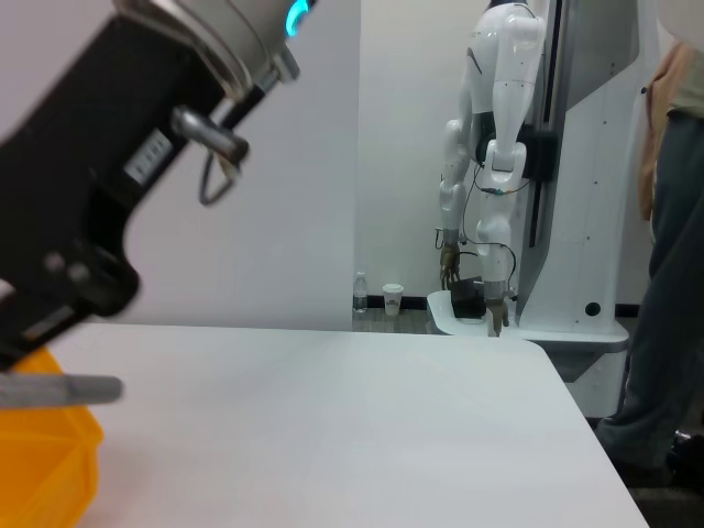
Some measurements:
I'd like to know the distance between point 389,307 and point 642,182.
[A] 2.1 meters
[B] 0.3 meters
[C] 0.6 meters
[D] 1.1 meters
D

How do point 642,182 and point 548,55 compare, which is closer to the camera?
[A] point 548,55
[B] point 642,182
A

How much distance lies between point 267,220 and point 548,55, point to point?
[A] 0.8 meters
[B] 1.4 meters
B

Find the depth of point 393,253.
[A] 1.5 meters
[B] 2.7 meters
B

